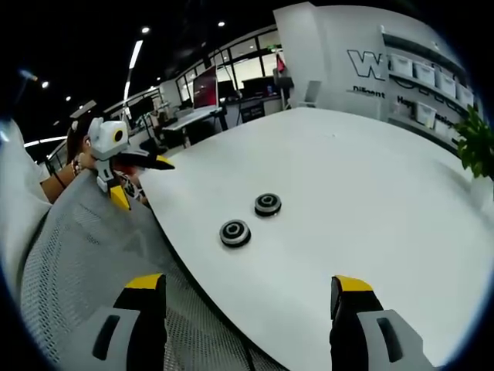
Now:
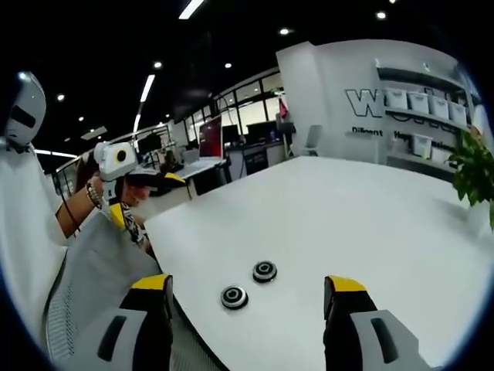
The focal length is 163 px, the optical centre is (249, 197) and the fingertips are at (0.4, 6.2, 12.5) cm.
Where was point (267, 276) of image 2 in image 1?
[270, 209]
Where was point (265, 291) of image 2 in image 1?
[269, 227]
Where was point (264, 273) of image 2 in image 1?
[267, 206]
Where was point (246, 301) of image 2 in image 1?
[249, 237]
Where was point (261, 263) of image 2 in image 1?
[263, 195]
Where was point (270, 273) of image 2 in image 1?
[274, 206]
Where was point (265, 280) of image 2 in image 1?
[268, 213]
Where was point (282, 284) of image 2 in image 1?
[287, 219]
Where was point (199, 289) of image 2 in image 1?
[196, 230]
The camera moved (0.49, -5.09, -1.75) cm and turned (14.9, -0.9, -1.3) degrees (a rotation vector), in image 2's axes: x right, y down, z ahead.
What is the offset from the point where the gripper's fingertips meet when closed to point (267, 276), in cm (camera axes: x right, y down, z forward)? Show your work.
Same point in image 1: (270, 209)
Lens distortion: too large to triangulate
Depth by eye ≈ 25.6 cm
Right of the camera ≈ 3.1 cm
Down from the camera ≈ 13.5 cm
Offset = (right, down, depth) − fingertips = (3.1, 13.5, 25.6) − (0.4, 6.2, 12.5) = (2.7, 7.3, 13.1) cm
Would closing now pinch that exact spot? no
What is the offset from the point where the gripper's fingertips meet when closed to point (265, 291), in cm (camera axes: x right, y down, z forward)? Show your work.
Same point in image 1: (269, 227)
Lens distortion: too large to triangulate
Depth by eye ≈ 24.4 cm
Right of the camera ≈ 2.9 cm
Down from the camera ≈ 16.0 cm
Offset = (right, down, depth) − fingertips = (2.9, 16.0, 24.4) − (0.4, 6.2, 12.5) = (2.5, 9.8, 11.9) cm
Would closing now pinch that exact spot? no
